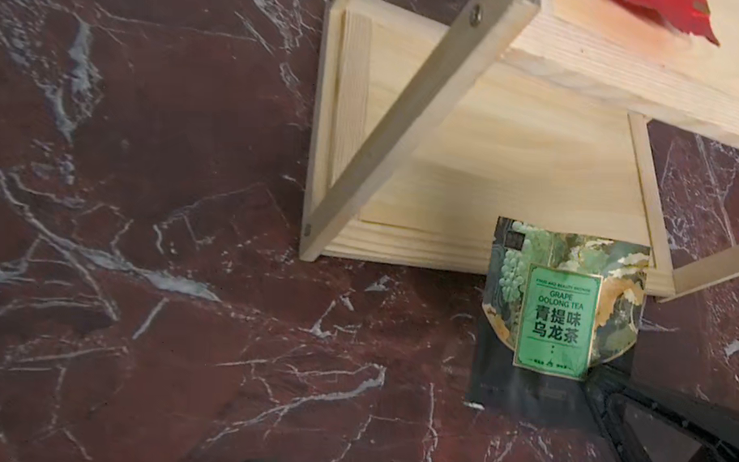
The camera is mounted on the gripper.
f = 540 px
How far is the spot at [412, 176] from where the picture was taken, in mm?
That's 362 millimetres.
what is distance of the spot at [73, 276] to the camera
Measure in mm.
Roughly 308 millimetres.
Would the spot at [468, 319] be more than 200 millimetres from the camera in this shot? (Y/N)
Y
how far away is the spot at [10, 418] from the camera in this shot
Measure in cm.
About 28.5 centimetres.
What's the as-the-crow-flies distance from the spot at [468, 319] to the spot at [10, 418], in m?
My estimate is 0.226 metres.
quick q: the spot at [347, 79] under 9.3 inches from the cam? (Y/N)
N
